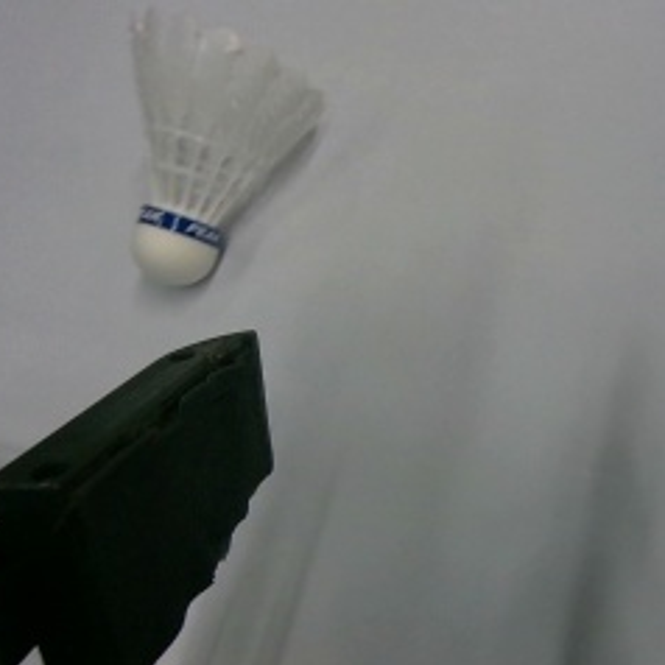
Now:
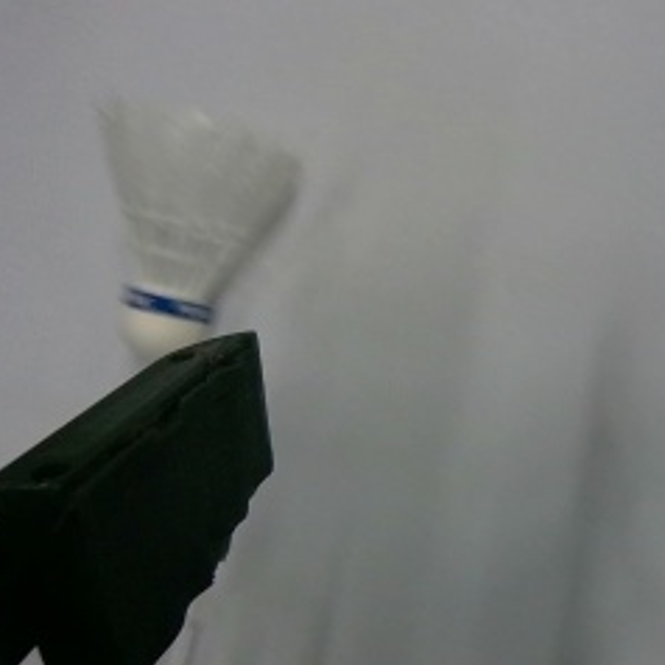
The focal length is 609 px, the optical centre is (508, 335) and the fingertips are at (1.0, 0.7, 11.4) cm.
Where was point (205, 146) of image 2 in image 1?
[231, 62]
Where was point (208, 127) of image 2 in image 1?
[235, 43]
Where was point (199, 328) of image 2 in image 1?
[214, 253]
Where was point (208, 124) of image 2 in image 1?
[235, 40]
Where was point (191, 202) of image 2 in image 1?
[213, 120]
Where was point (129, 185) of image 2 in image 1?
[154, 101]
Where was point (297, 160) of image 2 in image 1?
[320, 94]
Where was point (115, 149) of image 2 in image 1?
[142, 59]
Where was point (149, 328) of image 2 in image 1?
[163, 247]
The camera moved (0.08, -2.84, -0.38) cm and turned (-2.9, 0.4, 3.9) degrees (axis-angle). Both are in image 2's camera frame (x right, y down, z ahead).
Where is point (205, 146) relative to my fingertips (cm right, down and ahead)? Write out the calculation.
Match in image 1: (231, 62)
Lens distortion: small
Corrected for the turn = (231, 62) rotated by (2.9, -0.4, -3.9) degrees = (200, 44)
Parallax in y = 44 - 146 = -102 px
Pixels from centre = 44 - 335 = -291 px
Depth = (focal length * move down - pixels from centre * move ahead) / parallax = (609 * (-2.84) - (-291) * (-0.38)) / (-102) = (-1729.56 - 110.58) / (-102) = -1840.14 / (-102) = 18.0 cm
Right of the camera ≈ -9.1 cm
Down from the camera ≈ -5.7 cm
Offset = (right, down, depth) - fingertips = (-9.1, -5.7, 18.0) - (1.0, 0.7, 11.4) = (-10.1, -6.4, 6.6) cm
Would the fingertips close on that exact spot? no
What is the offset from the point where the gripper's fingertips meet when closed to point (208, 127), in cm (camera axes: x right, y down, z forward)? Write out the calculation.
Match in image 1: (235, 43)
Lens distortion: small
Corrected for the turn = (235, 43) rotated by (2.9, -0.4, -3.9) degrees = (202, 23)
Parallax in y = 23 - 127 = -104 px
Pixels from centre = 23 - 335 = -312 px
Depth = (focal length * move down - pixels from centre * move ahead) / parallax = (609 * (-2.84) - (-312) * (-0.38)) / (-104) = (-1729.56 - 118.56) / (-104) = -1848.12 / (-104) = 17.8 cm
Right of the camera ≈ -8.9 cm
Down from the camera ≈ -6.2 cm
Offset = (right, down, depth) - fingertips = (-8.9, -6.2, 17.8) - (1.0, 0.7, 11.4) = (-9.9, -6.9, 6.4) cm
Would the fingertips close on that exact spot? no
